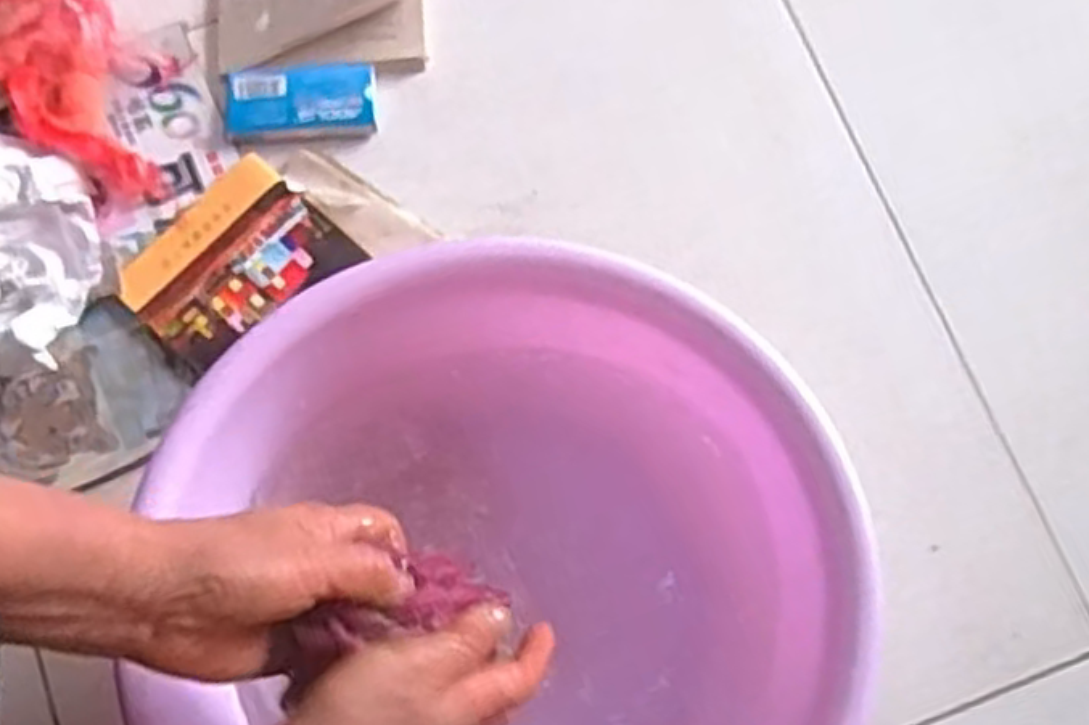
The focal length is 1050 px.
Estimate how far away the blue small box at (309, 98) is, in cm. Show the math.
Edge pixels: (223, 107), (376, 99)
Actual size: about 10.0 cm
Size in the image = sqrt((376 - 223)^2 + (107 - 99)^2) = 153 px
Distance = focal length * actual size / size in the image = 1050 * 10.0 / 153 = 68.6 cm
